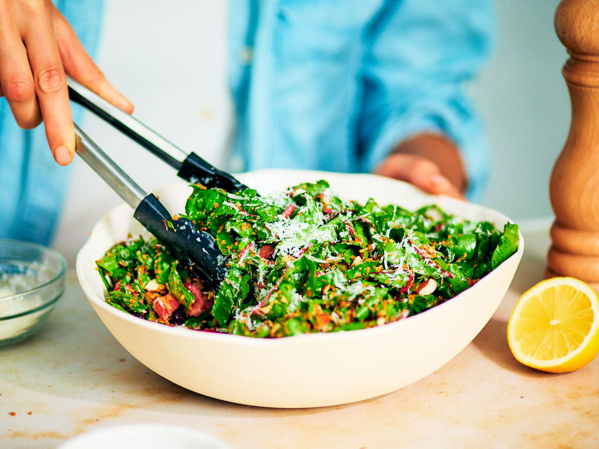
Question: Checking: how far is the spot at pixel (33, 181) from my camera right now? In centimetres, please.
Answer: 88.4

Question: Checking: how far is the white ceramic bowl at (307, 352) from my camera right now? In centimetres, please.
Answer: 49.7

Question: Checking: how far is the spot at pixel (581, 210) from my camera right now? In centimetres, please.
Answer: 66.2

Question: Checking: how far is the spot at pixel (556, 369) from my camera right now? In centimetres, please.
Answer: 58.6

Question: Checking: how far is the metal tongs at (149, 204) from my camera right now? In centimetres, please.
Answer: 59.3

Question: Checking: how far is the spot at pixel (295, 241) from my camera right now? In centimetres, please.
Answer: 57.2

